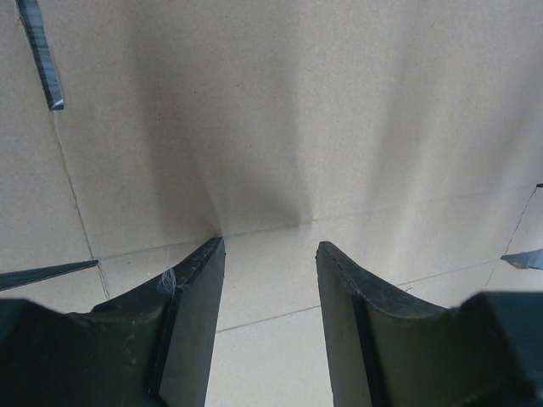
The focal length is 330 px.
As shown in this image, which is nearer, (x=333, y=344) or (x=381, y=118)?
(x=333, y=344)

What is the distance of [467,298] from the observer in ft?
0.828

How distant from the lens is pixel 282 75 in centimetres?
12.3

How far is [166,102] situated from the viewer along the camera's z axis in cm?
11.4

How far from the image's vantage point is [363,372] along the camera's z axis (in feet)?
0.230

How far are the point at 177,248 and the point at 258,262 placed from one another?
41 mm

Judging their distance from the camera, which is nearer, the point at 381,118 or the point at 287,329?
the point at 381,118

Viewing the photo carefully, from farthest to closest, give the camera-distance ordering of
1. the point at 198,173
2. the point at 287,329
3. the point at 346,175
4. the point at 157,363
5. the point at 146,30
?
the point at 287,329 → the point at 346,175 → the point at 198,173 → the point at 146,30 → the point at 157,363

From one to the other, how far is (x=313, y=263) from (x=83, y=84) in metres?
0.130

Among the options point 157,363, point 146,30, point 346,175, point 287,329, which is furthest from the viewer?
point 287,329

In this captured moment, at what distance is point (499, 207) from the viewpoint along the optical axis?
210 mm

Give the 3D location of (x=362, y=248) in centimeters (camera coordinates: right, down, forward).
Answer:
(5.0, 2.4, 18.4)

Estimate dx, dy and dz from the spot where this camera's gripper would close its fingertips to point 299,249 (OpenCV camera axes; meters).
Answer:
(0.016, 0.006, 0.019)

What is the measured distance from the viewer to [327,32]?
0.396 ft

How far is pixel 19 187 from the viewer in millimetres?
111

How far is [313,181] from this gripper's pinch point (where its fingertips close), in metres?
0.035

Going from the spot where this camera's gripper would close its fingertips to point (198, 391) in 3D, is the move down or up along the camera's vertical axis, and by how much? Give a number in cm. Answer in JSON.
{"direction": "down", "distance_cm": 4.0}

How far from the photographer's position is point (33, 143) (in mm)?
106

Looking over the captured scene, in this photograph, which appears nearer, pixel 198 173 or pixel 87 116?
pixel 87 116

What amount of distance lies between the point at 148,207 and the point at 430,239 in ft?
0.535

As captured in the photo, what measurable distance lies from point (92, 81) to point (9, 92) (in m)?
0.023

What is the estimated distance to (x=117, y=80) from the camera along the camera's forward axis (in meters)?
0.106

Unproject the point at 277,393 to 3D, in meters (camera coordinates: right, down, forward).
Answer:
(0.004, 0.130, 0.228)

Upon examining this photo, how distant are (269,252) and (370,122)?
76 mm

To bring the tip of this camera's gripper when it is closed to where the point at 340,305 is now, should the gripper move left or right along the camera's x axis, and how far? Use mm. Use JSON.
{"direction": "right", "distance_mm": 22}

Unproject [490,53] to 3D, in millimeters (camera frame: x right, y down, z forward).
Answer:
(100, -69, 150)

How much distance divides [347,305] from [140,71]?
95 mm
